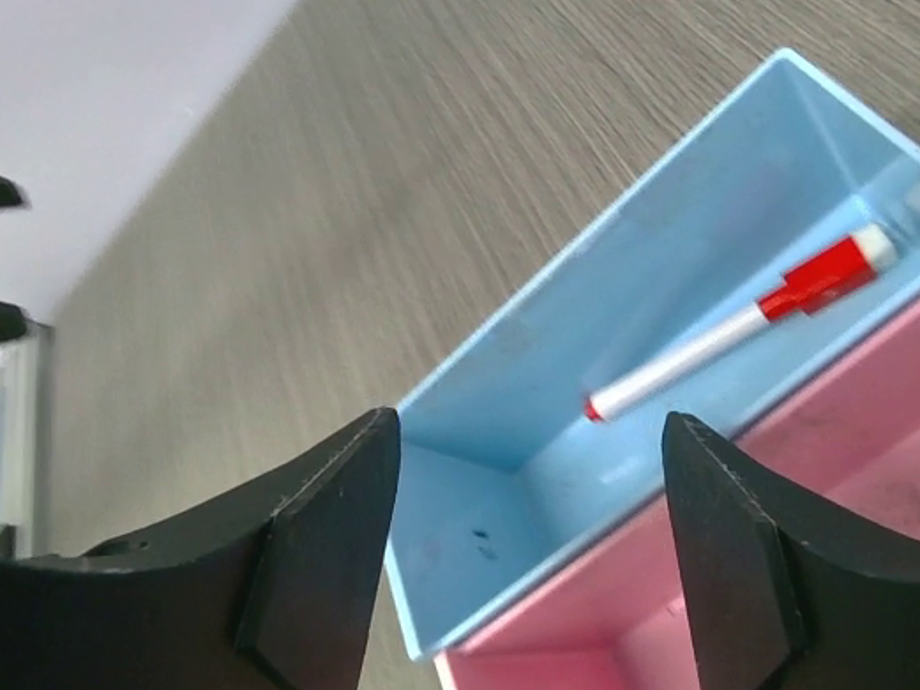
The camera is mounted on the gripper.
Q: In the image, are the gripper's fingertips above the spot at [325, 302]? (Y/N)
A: N.
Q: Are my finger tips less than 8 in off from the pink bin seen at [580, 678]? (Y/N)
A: Y.
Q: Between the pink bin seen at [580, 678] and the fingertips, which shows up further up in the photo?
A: The fingertips.
